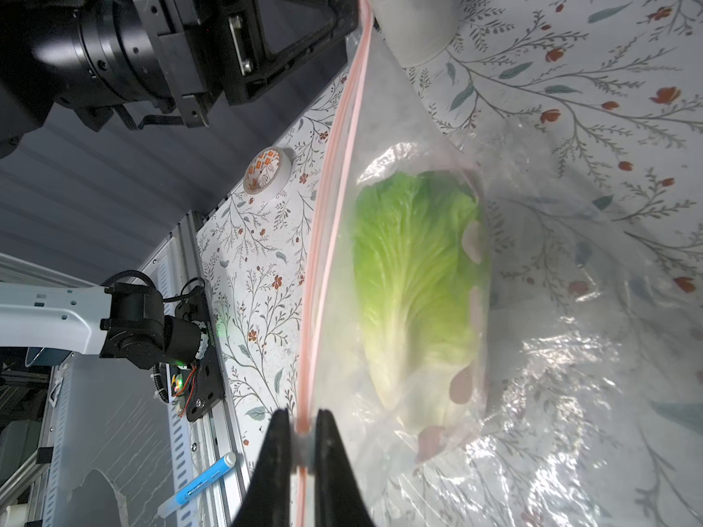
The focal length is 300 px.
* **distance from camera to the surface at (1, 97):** 13.9cm
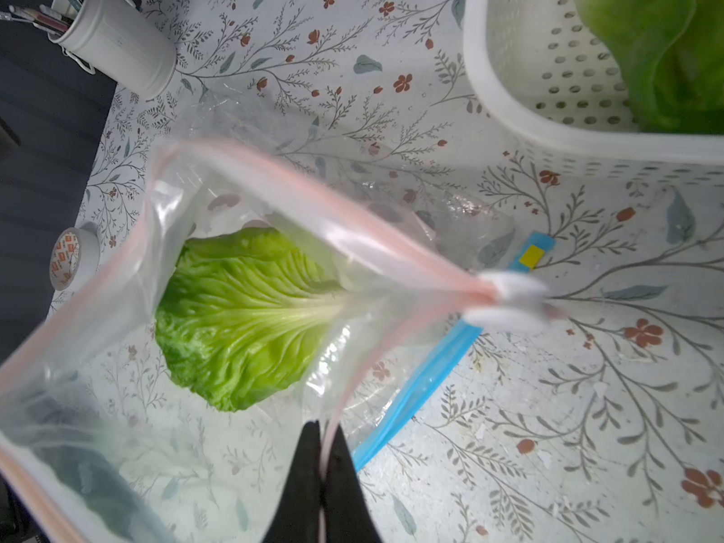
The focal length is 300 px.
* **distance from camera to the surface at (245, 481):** 28.1cm
